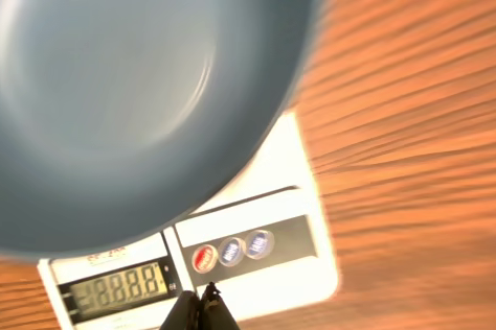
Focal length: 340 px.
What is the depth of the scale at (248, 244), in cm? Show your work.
Actual span ≈ 15.2 cm
Edge pixels: (45, 287), (319, 202)
Span in pixels = √((319 − 45)² + (287 − 202)²) = 287 px
Depth = focal length × actual span / span in pixels = 340 × 15.2 / 287 = 18.0 cm
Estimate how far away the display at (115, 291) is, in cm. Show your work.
Actual span ≈ 5.0 cm
Edge pixels: (77, 302), (163, 278)
Span in pixels = √((163 − 77)² + (302 − 278)²) = 89 px
Depth = focal length × actual span / span in pixels = 340 × 5.0 / 89 = 19.1 cm
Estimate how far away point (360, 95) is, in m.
0.181
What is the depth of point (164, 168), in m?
0.149
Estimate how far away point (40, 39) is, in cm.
15.8
